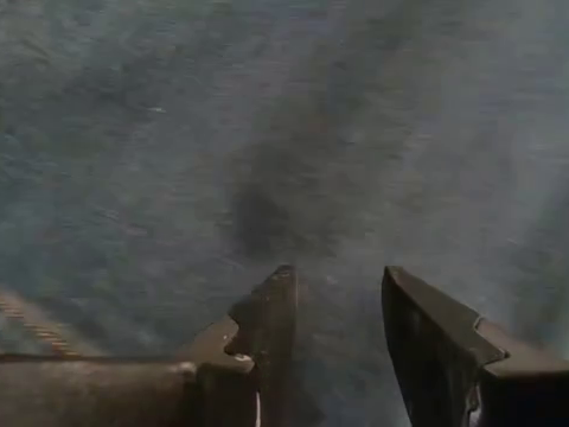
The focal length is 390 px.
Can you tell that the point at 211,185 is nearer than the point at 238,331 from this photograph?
No

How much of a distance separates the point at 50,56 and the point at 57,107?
0.02m

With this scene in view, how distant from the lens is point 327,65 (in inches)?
6.00

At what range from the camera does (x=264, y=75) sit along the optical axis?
150 mm

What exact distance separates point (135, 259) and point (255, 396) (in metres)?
0.09

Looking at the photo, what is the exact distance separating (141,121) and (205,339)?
0.344 feet

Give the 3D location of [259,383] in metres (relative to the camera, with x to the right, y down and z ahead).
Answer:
(-0.004, 0.027, 0.061)

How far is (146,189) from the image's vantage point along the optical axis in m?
0.14

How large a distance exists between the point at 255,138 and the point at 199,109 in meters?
0.02

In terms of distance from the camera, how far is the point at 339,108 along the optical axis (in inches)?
5.98

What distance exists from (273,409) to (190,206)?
82 millimetres

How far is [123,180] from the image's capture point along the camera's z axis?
0.14 meters

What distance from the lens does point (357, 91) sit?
15.3 cm

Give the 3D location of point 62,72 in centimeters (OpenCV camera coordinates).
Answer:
(-8.3, -5.2, 14.4)

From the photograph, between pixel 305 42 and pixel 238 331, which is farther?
pixel 305 42

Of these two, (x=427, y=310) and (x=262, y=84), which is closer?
(x=427, y=310)

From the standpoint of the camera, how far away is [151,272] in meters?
0.13

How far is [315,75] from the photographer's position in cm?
15.2

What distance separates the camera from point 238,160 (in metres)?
0.14

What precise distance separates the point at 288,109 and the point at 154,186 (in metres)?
0.06

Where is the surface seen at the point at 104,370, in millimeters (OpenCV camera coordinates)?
(-17, 15, 36)
